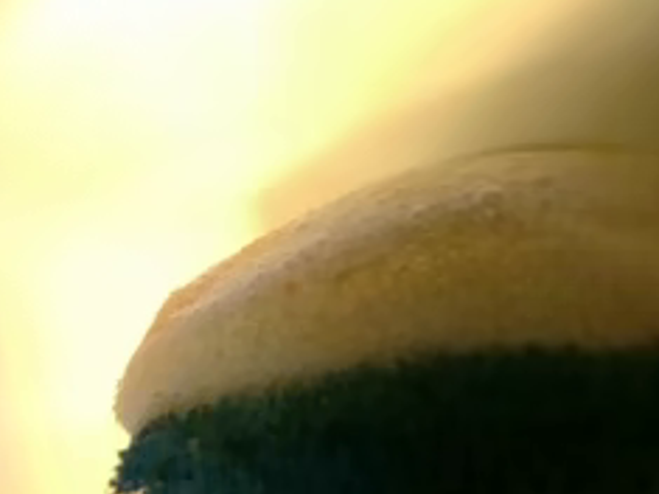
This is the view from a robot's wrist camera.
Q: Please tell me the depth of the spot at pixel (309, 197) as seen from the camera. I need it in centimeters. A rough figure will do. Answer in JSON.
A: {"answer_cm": 10}
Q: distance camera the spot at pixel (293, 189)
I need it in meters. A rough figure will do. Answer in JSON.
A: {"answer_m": 0.10}
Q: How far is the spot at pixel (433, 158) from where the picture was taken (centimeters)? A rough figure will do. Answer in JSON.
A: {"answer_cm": 9}
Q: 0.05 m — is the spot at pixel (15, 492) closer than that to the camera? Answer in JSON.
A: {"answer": false}
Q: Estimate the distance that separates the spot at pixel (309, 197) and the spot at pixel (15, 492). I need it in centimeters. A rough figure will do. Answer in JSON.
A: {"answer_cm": 6}
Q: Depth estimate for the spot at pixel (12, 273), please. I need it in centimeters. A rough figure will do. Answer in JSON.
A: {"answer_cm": 12}
